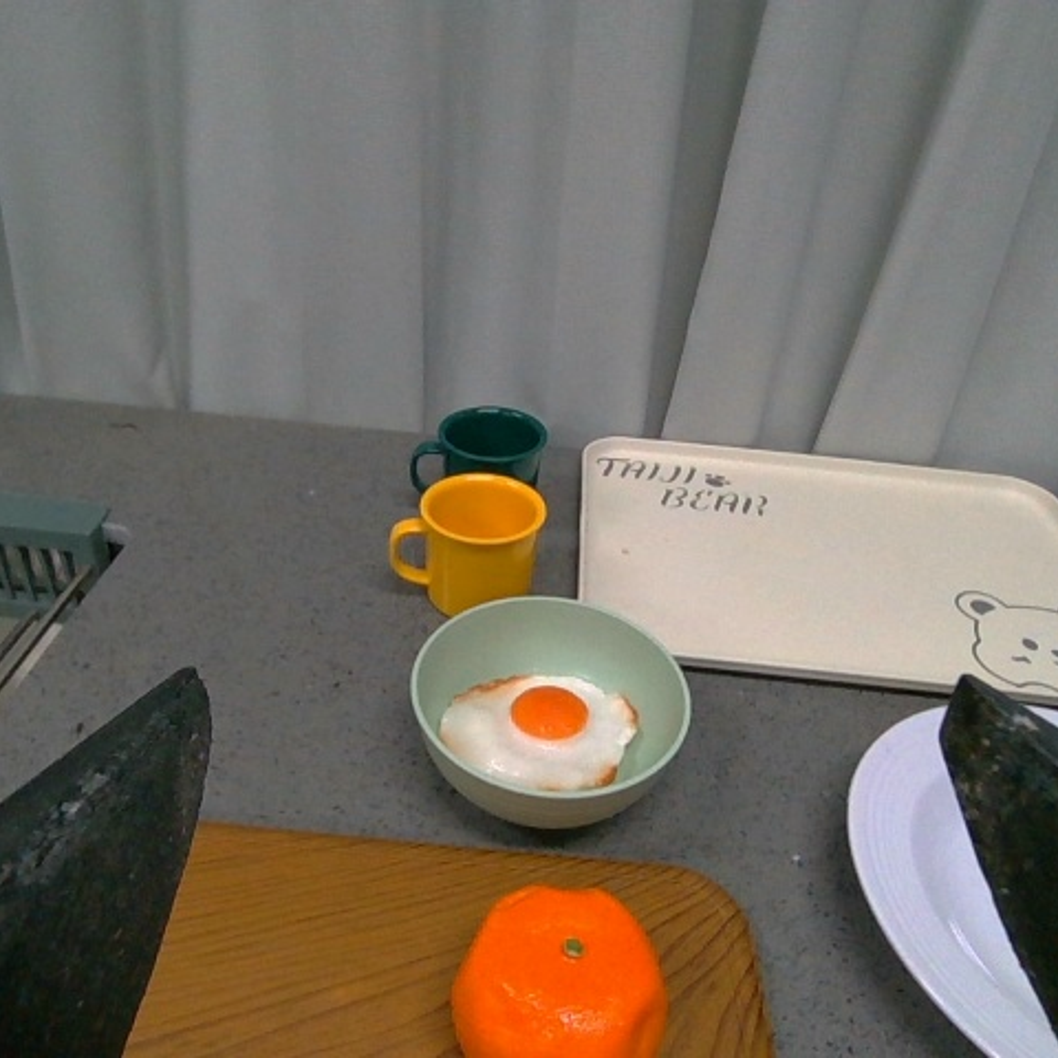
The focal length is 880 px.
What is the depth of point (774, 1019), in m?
0.355
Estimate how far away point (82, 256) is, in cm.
70.5
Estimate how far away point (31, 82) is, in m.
0.628
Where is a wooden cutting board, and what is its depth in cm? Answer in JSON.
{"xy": [309, 942], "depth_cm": 35.6}
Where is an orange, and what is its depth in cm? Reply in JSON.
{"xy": [560, 970], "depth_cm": 29.5}
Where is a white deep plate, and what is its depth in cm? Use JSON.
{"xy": [913, 854], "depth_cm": 39.1}
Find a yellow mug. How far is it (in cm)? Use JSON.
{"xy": [481, 519], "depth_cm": 57.1}
